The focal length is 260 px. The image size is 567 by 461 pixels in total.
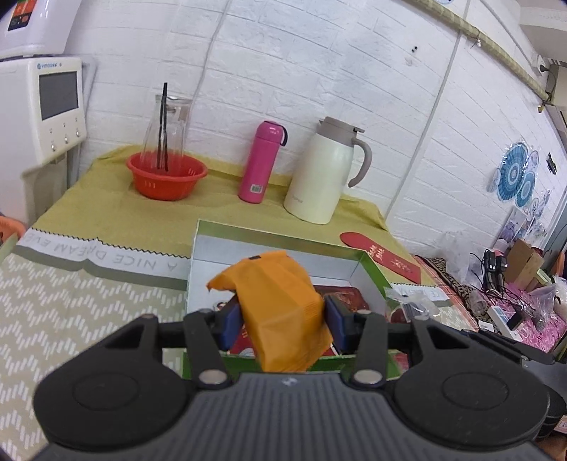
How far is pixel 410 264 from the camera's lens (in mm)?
636

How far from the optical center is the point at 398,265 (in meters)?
0.61

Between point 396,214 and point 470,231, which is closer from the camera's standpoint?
point 396,214

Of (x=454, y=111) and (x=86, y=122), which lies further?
(x=454, y=111)

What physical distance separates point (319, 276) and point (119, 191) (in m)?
0.43

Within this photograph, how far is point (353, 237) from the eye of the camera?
2.157 ft

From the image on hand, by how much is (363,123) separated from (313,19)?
1.065 feet

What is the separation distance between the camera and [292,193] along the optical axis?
65.9 centimetres

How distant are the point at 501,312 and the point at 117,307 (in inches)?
43.35

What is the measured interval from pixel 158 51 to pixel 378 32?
22.43 inches

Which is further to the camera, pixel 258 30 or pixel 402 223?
pixel 402 223

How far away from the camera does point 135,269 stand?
1.020ft

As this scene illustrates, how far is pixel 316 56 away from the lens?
1.813 ft

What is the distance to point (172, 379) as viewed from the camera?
5.4cm

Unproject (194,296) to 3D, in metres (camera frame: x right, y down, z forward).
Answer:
(-0.124, 0.077, 0.313)

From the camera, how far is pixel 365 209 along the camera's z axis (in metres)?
0.79

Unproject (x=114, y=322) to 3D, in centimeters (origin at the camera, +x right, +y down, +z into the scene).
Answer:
(-19.4, 9.5, 23.0)
